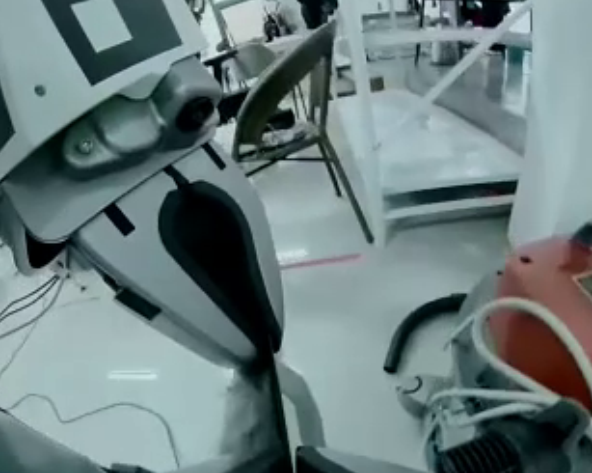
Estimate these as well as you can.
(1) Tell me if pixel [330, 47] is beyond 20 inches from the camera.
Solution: yes
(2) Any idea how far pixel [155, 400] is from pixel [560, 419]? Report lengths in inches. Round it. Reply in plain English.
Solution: From pixel [155, 400] to pixel [560, 419] it is 36 inches.
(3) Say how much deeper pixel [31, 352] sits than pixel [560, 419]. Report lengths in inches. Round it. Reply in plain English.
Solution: The distance from the camera to pixel [31, 352] exceeds that to pixel [560, 419] by 35 inches.
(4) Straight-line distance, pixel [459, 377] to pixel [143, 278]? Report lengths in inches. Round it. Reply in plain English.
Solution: The straight-line distance between pixel [459, 377] and pixel [143, 278] is 12 inches.
